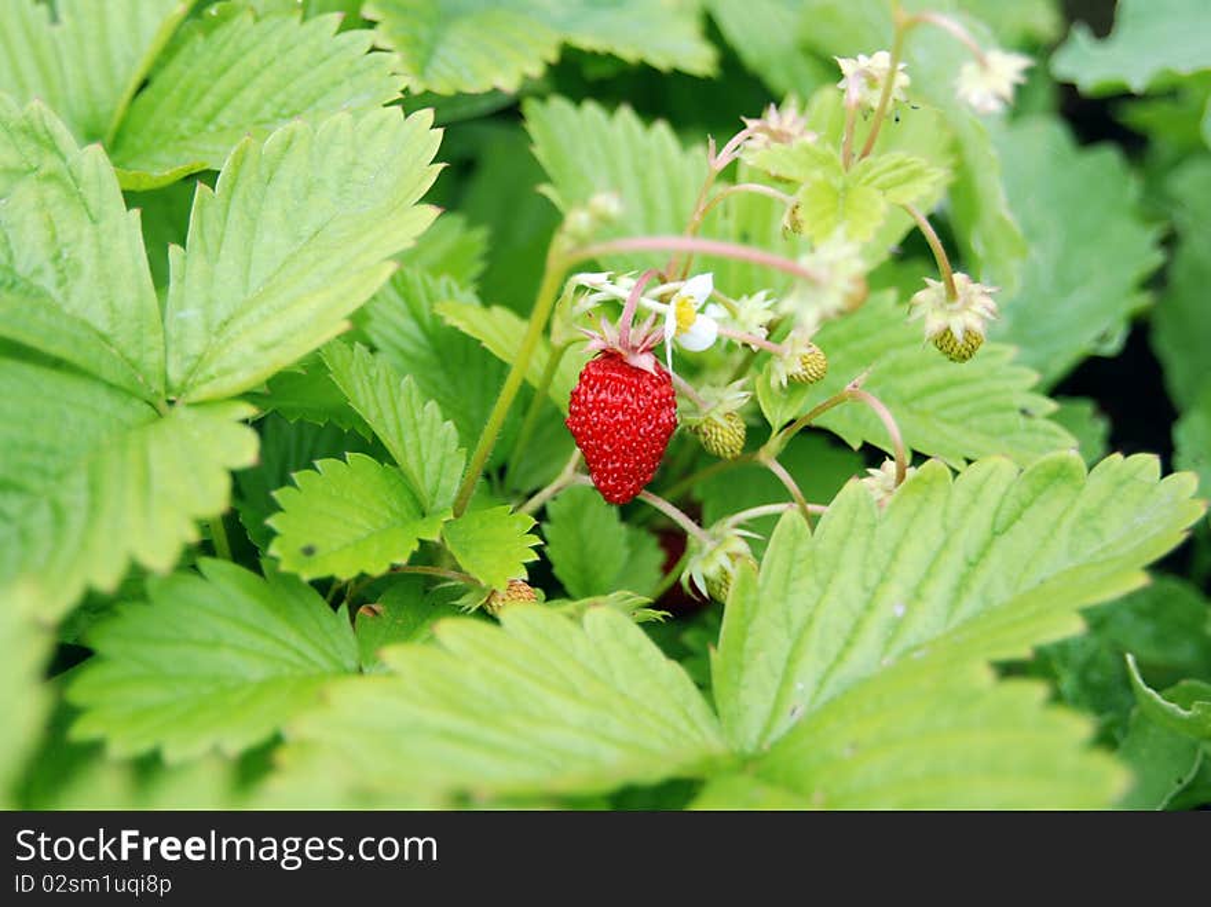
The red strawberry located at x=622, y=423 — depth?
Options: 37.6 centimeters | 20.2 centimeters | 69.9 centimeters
20.2 centimeters
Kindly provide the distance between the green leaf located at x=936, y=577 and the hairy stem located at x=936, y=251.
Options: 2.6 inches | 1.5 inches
1.5 inches
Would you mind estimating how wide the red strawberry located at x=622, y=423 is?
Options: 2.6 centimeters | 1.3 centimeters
1.3 centimeters
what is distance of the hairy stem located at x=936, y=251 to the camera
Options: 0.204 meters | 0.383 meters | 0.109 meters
0.204 meters
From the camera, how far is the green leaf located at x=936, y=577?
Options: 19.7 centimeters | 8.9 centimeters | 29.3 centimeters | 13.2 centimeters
19.7 centimeters
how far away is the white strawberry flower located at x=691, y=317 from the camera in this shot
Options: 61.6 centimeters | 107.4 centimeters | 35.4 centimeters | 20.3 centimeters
20.3 centimeters
